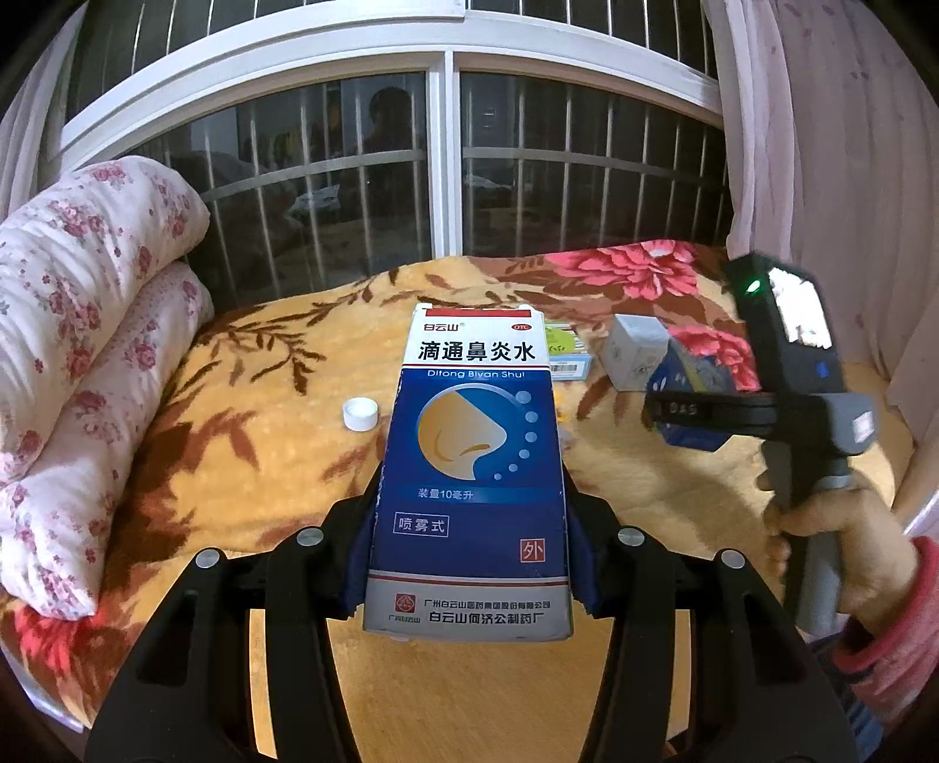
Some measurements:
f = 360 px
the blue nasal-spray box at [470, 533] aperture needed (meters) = 0.049
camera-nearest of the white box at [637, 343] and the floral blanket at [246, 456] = floral blanket
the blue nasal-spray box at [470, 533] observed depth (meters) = 0.084
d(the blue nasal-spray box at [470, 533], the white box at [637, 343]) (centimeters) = 30.9
